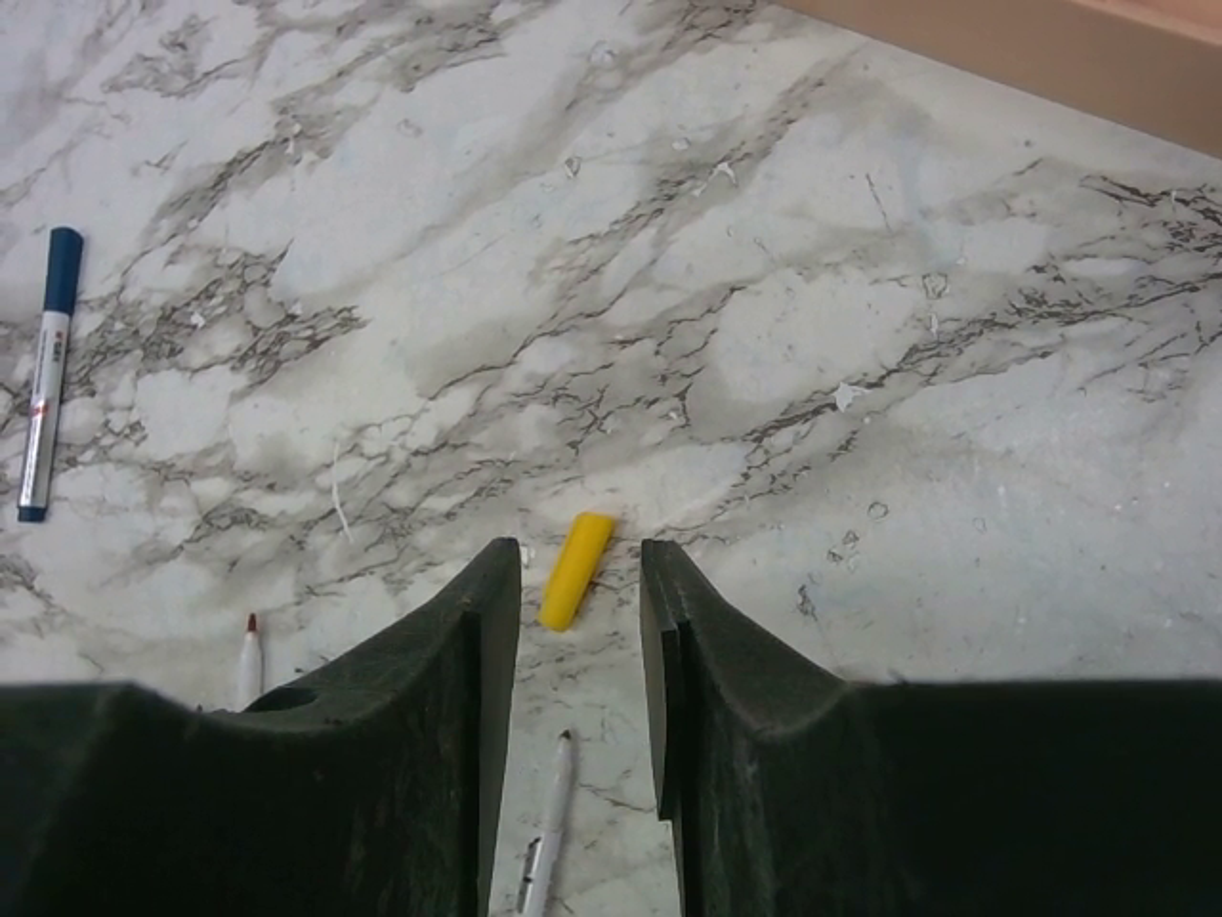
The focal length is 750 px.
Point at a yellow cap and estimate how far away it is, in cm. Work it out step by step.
Pixel: (592, 530)
Opposite edges: (548, 627), (598, 514)
Size in pixels = √((598 − 548)² + (627 − 514)²) = 124 px
Physical size ≈ 4.1 cm
Depth = focal length × physical size / size in pixels = 750 × 4.1 / 124 = 24.8 cm
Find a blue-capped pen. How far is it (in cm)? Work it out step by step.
Pixel: (65, 239)
Opposite edges: (33, 520), (68, 228)
Size in pixels = √((68 − 33)² + (520 − 228)²) = 294 px
Physical size ≈ 14.0 cm
Depth = focal length × physical size / size in pixels = 750 × 14.0 / 294 = 35.7 cm
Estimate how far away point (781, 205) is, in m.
0.252
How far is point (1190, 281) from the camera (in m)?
0.210
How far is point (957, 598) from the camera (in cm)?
21.9
